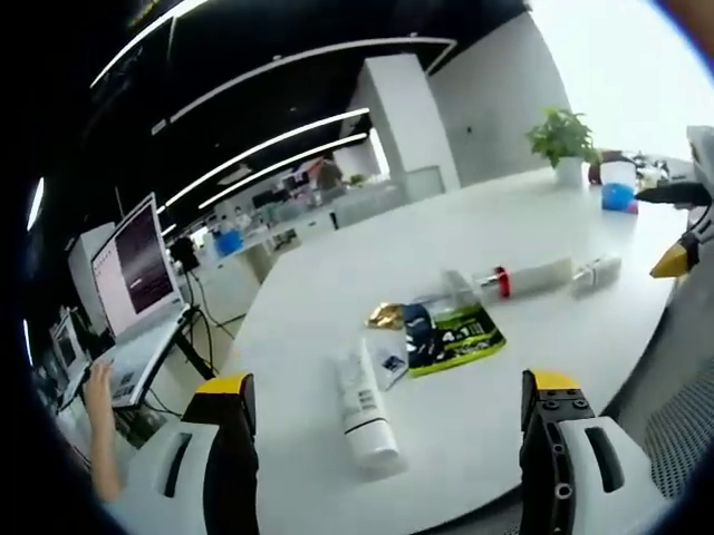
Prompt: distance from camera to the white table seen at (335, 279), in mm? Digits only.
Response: 577

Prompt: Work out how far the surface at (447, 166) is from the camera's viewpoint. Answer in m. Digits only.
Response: 2.659

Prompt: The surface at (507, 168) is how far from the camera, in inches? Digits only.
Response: 94.5

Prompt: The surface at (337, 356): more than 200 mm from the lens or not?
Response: Yep

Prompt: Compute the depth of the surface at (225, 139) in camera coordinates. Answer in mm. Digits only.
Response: 2888

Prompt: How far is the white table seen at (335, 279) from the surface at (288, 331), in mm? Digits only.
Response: 196

